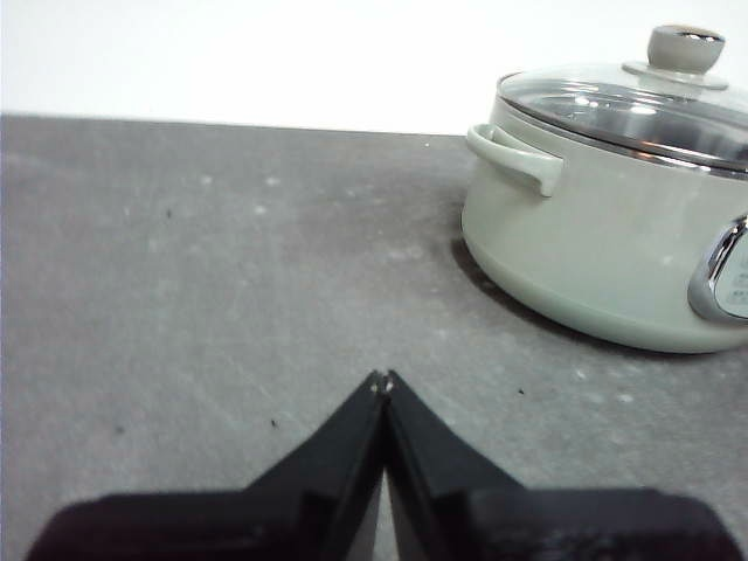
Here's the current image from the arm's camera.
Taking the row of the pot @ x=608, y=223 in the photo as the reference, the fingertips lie below it.
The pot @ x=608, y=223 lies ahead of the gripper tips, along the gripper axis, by 7.6 in.
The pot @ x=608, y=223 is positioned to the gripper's right.
